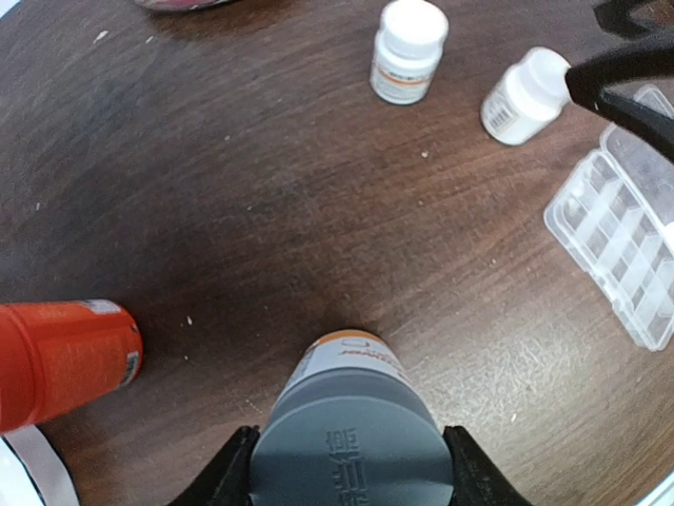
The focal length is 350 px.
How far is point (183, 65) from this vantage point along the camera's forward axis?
0.19 m

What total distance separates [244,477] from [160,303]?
0.14 meters

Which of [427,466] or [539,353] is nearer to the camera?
[427,466]

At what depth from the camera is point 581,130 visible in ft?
0.63

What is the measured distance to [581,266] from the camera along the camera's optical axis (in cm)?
18.4

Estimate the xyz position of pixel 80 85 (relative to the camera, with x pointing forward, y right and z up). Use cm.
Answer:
(19.2, -20.1, 13.4)

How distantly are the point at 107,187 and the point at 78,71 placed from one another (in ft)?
0.38

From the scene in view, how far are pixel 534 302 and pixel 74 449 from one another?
32.1 centimetres

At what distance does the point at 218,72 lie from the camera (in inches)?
7.56

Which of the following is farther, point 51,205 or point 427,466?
point 51,205

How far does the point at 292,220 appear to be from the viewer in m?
0.19

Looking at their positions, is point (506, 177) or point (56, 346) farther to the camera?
point (506, 177)

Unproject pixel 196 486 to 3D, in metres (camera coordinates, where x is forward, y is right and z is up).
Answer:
(0.061, -0.032, -0.048)

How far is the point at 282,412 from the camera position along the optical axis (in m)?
0.08

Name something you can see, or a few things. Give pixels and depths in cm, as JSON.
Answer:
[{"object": "orange bottle", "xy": [63, 357], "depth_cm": 11.2}]

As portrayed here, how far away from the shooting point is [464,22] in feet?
0.64

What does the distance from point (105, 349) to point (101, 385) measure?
19 mm

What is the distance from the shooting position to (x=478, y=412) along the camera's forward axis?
0.18m
